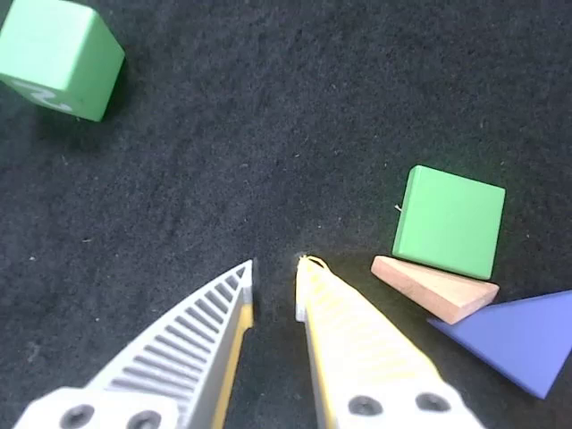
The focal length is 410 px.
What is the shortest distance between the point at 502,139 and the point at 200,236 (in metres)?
0.120

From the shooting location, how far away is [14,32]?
12.7 cm

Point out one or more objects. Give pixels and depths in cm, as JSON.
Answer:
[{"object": "purple triangle", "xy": [523, 338], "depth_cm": 14.1}, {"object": "green cube", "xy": [58, 58], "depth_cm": 12.6}, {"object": "green square", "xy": [449, 222], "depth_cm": 14.5}, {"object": "tan wooden triangle", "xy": [433, 288], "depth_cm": 13.9}]

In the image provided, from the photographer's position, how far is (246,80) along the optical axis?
0.512ft

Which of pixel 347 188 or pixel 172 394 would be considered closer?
pixel 172 394

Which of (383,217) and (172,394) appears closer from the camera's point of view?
(172,394)

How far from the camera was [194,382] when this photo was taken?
3.25 inches

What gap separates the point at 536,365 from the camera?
5.50 inches

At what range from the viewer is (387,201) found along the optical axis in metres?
0.152

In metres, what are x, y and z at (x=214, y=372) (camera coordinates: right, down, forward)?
(-0.014, 0.036, 0.090)

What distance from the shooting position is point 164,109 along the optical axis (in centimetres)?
15.3

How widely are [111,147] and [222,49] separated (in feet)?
0.185

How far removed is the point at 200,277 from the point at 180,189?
0.109 ft

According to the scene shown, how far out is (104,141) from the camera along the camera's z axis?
151 millimetres

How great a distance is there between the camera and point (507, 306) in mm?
143

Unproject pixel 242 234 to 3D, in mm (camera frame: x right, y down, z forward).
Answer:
(-12, 9, 149)

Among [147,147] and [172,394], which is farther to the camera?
[147,147]

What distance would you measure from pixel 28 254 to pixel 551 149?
19.8cm
